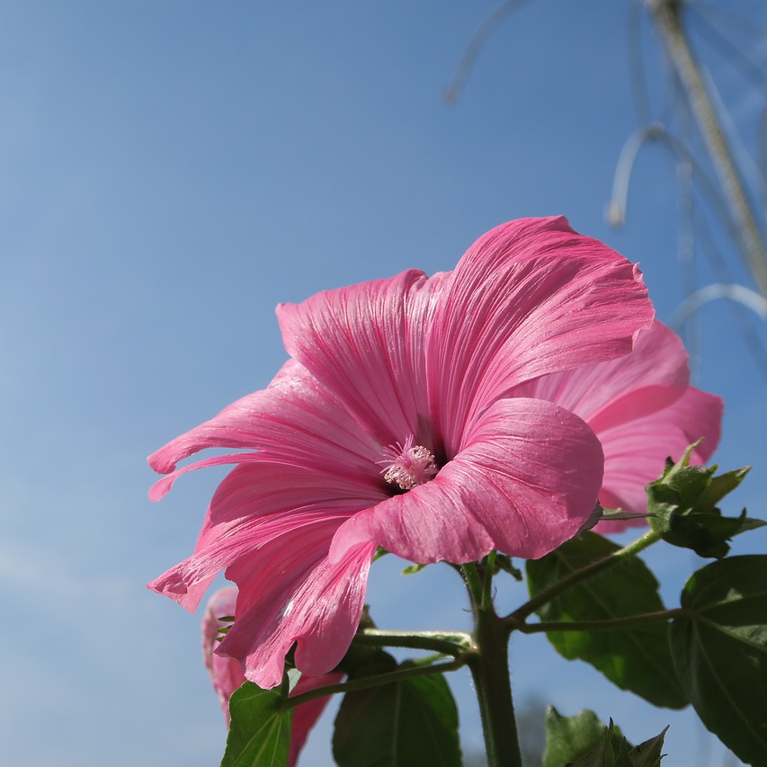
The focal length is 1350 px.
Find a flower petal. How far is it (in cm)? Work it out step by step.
Position in the image: (494, 491)
Opposite edges: (333, 555), (597, 445)
Span in the image = sqrt((597 - 333)^2 + (555 - 445)^2) = 286 px
Real span: about 3.9 cm
Distance = focal length * real span / span in the image = 1350 * 3.9 / 286 = 18.4 cm
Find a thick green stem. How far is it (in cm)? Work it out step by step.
Position in the image: (416, 640)
Opposite edges: (355, 637), (470, 643)
Span in the image = sqrt((470 - 355)^2 + (643 - 637)^2) = 115 px
Real span: about 1.9 cm
Distance = focal length * real span / span in the image = 1350 * 1.9 / 115 = 22.3 cm
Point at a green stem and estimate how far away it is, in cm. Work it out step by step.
Position in the image: (374, 681)
Opposite edges: (284, 704), (464, 660)
Span in the image = sqrt((464 - 284)^2 + (704 - 660)^2) = 185 px
Real span: about 3.0 cm
Distance = focal length * real span / span in the image = 1350 * 3.0 / 185 = 21.9 cm
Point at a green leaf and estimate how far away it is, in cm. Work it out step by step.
Position in the image: (605, 603)
Opposite edges: (557, 550), (679, 708)
Span in the image = sqrt((679 - 557)^2 + (708 - 550)^2) = 200 px
Real span: about 3.8 cm
Distance = focal length * real span / span in the image = 1350 * 3.8 / 200 = 25.6 cm
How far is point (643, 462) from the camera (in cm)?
25.1
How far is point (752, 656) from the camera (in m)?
0.214
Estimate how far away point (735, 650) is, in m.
0.215
